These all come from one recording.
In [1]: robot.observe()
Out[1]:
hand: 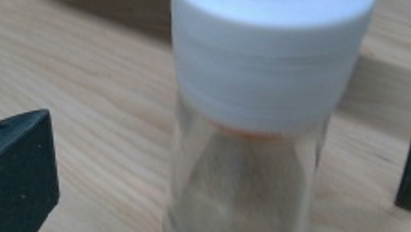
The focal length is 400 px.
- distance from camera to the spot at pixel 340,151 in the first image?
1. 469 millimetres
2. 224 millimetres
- 2.
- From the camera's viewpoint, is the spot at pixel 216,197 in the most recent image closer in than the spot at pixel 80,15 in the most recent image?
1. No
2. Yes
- 2.
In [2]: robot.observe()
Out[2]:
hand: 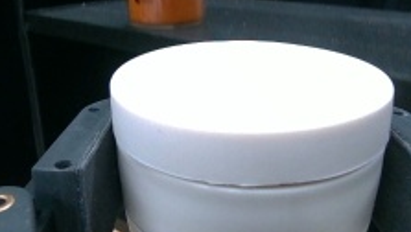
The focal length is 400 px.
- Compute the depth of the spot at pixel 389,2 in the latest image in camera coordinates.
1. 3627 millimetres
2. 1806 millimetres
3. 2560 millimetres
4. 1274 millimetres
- 2.
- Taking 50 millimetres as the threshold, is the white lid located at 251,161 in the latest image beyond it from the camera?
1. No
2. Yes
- 2.
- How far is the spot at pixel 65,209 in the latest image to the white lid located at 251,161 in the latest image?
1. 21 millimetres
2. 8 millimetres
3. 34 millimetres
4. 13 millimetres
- 3.
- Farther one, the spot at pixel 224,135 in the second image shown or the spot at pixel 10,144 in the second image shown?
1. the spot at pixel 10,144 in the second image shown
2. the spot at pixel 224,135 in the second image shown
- 1.
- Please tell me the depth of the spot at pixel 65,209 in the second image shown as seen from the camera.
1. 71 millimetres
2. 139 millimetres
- 1.
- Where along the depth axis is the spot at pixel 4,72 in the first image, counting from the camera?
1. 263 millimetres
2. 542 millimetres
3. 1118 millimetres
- 1.
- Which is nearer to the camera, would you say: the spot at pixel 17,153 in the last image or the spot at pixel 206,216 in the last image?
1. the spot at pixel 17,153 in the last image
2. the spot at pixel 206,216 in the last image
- 2.
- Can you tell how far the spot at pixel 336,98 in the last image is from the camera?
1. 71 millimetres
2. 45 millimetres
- 1.
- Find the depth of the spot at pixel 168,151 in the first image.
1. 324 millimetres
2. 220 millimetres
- 2.
